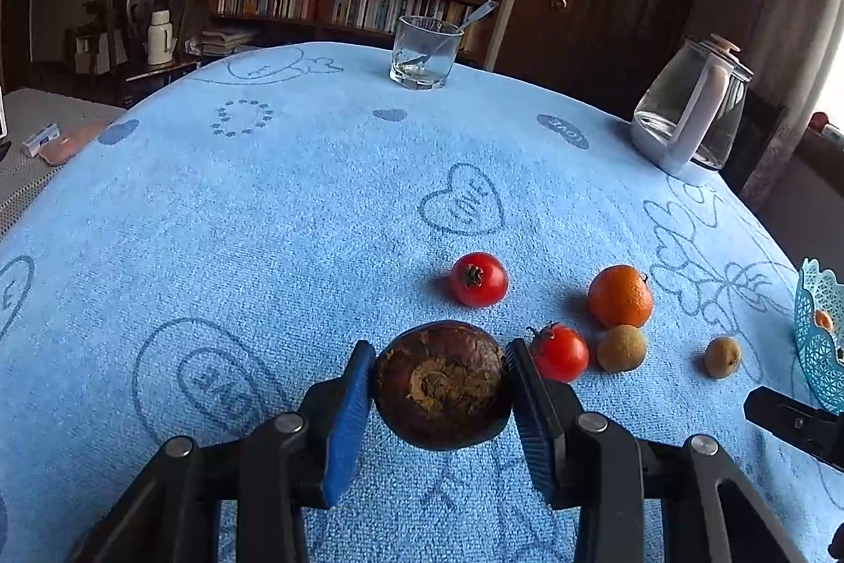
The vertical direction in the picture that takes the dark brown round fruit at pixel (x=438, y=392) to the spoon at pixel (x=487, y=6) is up.
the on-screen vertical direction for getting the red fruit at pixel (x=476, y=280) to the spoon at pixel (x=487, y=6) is up
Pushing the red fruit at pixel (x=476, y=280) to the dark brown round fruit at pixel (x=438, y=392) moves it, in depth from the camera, closer
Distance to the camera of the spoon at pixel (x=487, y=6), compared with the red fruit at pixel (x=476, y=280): farther.
